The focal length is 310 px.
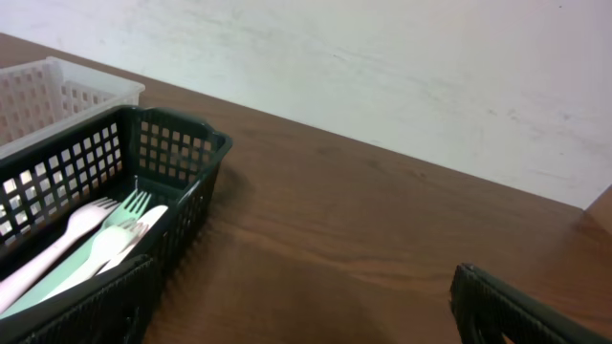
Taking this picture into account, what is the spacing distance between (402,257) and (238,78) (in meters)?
0.42

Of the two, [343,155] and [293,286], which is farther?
[343,155]

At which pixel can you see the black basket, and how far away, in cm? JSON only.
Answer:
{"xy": [163, 152], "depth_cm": 34.3}

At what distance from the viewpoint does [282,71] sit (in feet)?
1.83

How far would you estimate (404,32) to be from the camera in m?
0.49

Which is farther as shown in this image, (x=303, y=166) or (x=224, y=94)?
(x=224, y=94)

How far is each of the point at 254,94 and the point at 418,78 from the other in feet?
0.97

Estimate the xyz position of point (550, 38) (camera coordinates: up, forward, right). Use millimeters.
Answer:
(205, 477, 384)

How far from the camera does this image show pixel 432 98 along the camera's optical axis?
54.6 centimetres

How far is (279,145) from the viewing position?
0.52m

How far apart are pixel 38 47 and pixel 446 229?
2.659 ft

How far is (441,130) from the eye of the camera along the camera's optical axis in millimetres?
576

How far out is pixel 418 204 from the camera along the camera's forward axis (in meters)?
0.48

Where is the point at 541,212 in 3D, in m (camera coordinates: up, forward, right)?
(-0.077, 0.567, 0.440)

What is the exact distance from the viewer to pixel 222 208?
0.36 m

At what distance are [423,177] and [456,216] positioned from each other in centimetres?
10.5

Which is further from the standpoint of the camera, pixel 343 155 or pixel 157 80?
pixel 157 80

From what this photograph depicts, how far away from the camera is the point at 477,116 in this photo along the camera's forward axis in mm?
553
